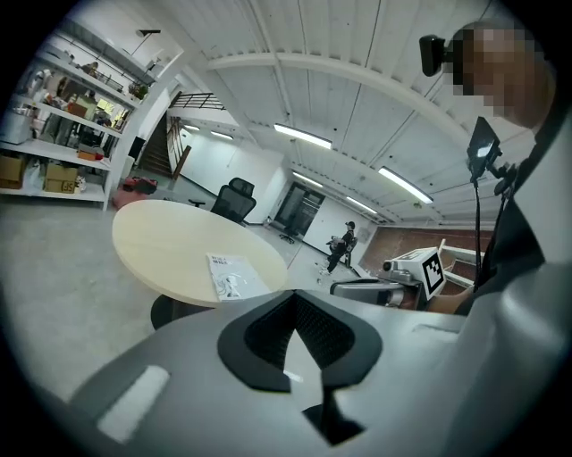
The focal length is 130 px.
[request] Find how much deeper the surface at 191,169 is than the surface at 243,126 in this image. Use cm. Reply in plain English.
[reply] Relative to the camera, the surface at 191,169 is deeper than the surface at 243,126 by 162 cm.
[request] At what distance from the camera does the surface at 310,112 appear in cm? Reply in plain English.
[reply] Relative to the camera, the surface at 310,112 sits at a depth of 200 cm.
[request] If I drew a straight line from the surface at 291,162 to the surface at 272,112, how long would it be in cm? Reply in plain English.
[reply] The vector from the surface at 291,162 to the surface at 272,112 has a length of 252 cm.
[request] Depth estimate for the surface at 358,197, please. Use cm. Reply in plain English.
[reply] The camera sees the surface at 358,197 at a depth of 467 cm.
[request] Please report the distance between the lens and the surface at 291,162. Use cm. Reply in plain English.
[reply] The distance from the camera to the surface at 291,162 is 498 cm.
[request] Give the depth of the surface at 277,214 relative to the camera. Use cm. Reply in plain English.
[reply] Measured from the camera, the surface at 277,214 is 549 cm away.
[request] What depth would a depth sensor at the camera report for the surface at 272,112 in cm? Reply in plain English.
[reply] From the lens, the surface at 272,112 is about 251 cm away.
